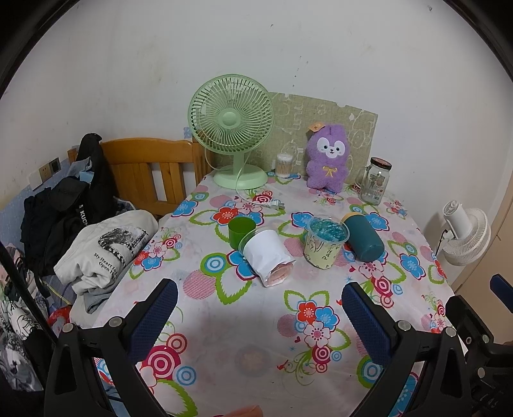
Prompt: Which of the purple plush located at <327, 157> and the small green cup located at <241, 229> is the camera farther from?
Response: The more distant is the purple plush.

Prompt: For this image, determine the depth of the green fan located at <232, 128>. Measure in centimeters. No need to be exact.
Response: Depth: 43 centimeters.

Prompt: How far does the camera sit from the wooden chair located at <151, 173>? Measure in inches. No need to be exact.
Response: Depth: 30 inches.

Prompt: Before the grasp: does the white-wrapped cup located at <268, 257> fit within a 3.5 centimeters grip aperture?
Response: No.

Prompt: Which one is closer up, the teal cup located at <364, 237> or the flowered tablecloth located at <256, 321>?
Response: I'd say the flowered tablecloth.

